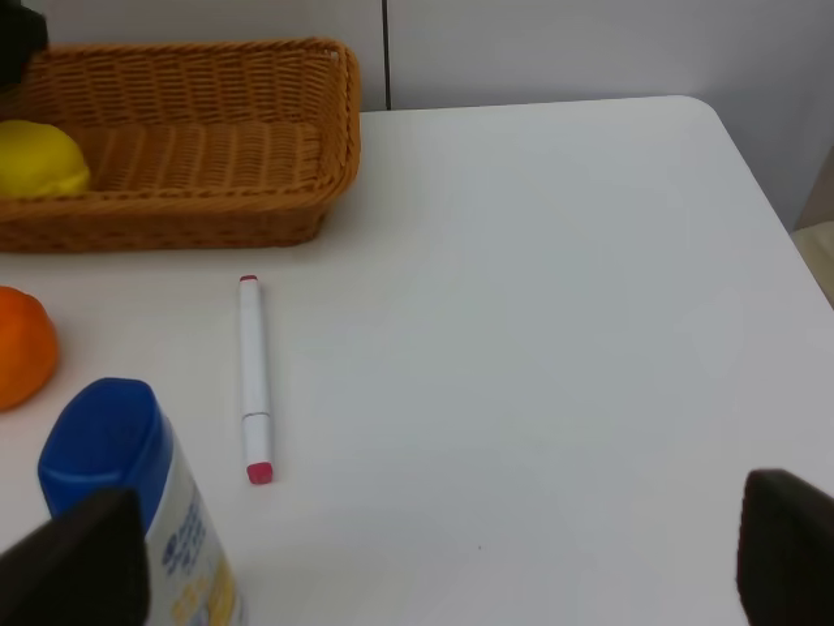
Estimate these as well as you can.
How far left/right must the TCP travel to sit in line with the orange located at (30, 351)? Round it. Left by 21cm.
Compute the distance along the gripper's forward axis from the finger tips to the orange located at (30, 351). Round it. 30cm.
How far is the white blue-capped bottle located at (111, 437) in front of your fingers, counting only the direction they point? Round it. 12cm.
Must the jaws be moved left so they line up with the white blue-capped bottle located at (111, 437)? Yes.
